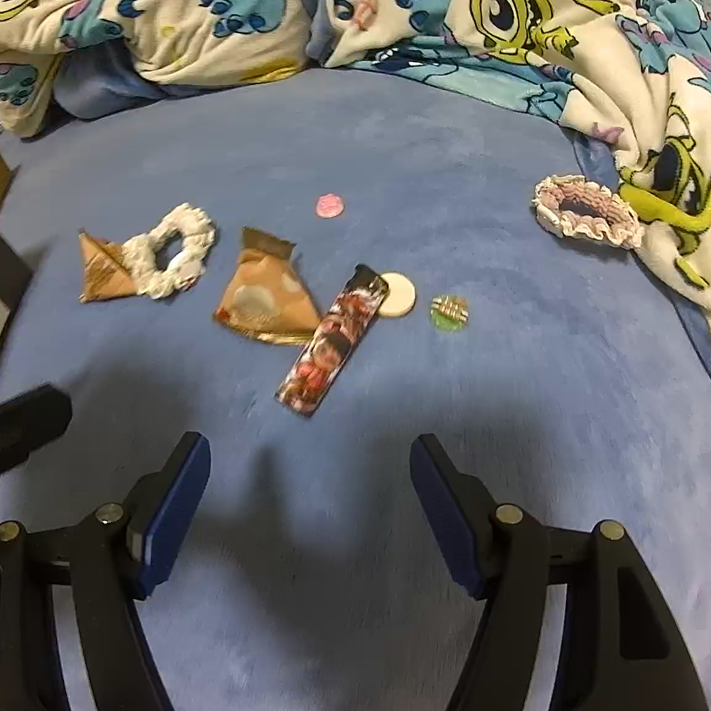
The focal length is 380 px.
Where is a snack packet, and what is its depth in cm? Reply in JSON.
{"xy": [268, 300], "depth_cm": 16.6}
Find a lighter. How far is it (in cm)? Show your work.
Location: (332, 343)
Edge pixels: (290, 409), (378, 274)
Size in pixels = sqrt((378 - 290)^2 + (409 - 274)^2) = 161 px
Physical size ≈ 7.7 cm
Distance = focal length * physical size / size in pixels = 380 * 7.7 / 161 = 18.2 cm
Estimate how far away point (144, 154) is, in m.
0.342
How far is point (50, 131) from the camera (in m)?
0.531
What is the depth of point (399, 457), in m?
0.149
